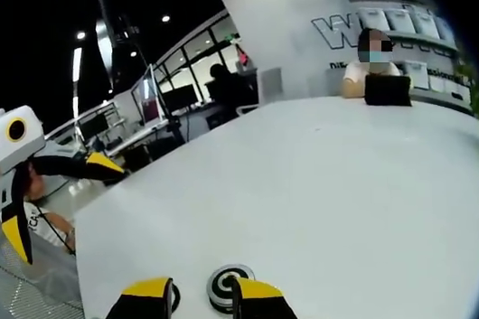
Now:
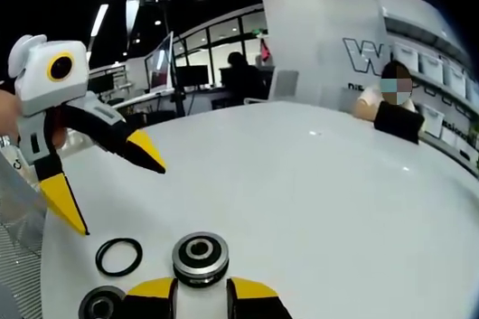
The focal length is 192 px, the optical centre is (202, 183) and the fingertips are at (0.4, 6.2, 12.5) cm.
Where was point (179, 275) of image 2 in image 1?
[215, 306]
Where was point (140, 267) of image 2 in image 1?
[180, 305]
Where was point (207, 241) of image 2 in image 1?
[234, 273]
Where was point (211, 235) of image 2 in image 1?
[238, 266]
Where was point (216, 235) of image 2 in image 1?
[242, 265]
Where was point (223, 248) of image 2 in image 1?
[249, 276]
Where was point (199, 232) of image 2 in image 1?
[227, 265]
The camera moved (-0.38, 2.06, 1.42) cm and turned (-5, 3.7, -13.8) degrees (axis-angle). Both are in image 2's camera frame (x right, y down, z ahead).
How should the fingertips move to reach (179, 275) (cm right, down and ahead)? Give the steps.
Same point in image 1: (215, 306)
Lens distortion: too large to triangulate
Estimated depth ≈ 13.1 cm
Right of the camera ≈ -1.7 cm
Down from the camera ≈ 6.8 cm
Offset = (right, down, depth) - fingertips = (-1.7, 6.8, 13.1) - (0.4, 6.2, 12.5) = (-2.1, 0.6, 0.6) cm
Between the fingers? maybe
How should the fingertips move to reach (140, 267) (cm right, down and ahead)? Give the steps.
Same point in image 1: (180, 305)
Lens distortion: too large to triangulate
Estimated depth ≈ 14.6 cm
Right of the camera ≈ -5.3 cm
Down from the camera ≈ 7.1 cm
Offset = (right, down, depth) - fingertips = (-5.3, 7.1, 14.6) - (0.4, 6.2, 12.5) = (-5.7, 0.9, 2.1) cm
Between the fingers? no
